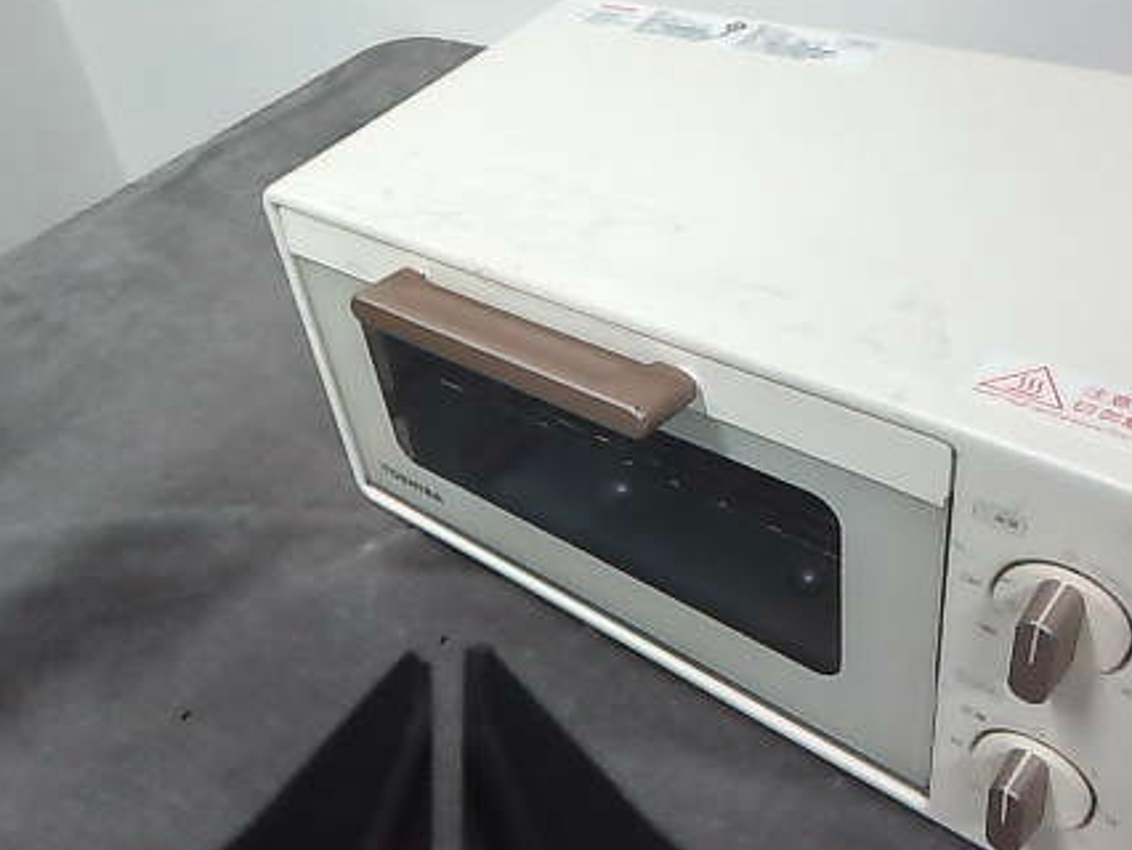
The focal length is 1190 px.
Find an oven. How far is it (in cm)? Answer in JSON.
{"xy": [763, 391], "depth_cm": 35.4}
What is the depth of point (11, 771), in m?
0.539
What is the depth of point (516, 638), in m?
0.545
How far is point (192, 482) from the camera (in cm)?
67.5
